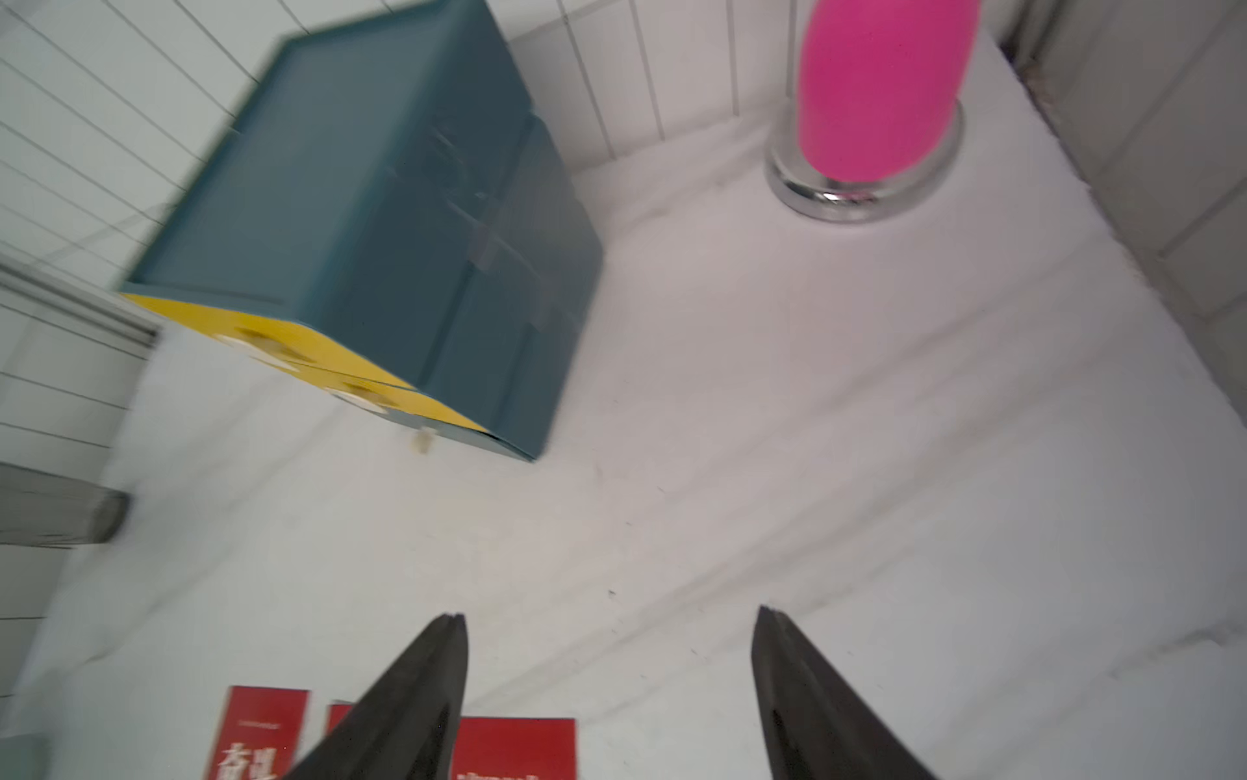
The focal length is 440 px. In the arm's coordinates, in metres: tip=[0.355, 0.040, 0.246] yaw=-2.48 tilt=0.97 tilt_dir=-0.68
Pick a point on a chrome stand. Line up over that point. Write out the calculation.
Chrome stand: pixel (871, 203)
Spot straight below the gripper: (718, 633)
Offset right in the picture ≈ 0.154 m
Offset up in the picture ≈ 0.291 m
Picture right, in the arm's axes = (cos(yaw), sin(yaw)) = (cos(-2.48), sin(-2.48)) = (-0.789, -0.614)
Picture up, in the arm's axes = (-sin(yaw), cos(yaw)) = (0.614, -0.789)
Move = offset right × picture right + offset up × picture up = 0.154 × (-0.789, -0.614) + 0.291 × (0.614, -0.789) = (0.057, -0.324) m
Goal = tip + move = (0.355, 0.040) + (0.057, -0.324) = (0.412, -0.284) m
Length of the move = √(0.057² + (-0.324)²) = 0.329 m
Already lined up (within 0.02 m)? 0.329 ≥ 0.02, so no
